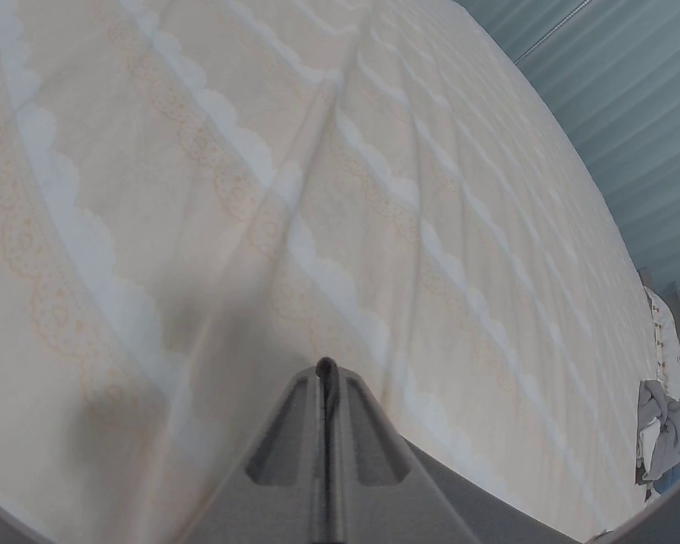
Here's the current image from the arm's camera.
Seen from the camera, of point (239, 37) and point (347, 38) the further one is point (347, 38).
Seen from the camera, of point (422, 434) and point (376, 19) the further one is point (376, 19).
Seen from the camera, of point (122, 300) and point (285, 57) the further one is point (285, 57).
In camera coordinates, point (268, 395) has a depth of 3.8 inches.
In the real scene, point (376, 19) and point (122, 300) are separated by 14.6 inches, point to point.
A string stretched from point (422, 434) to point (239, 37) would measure 9.7 inches.
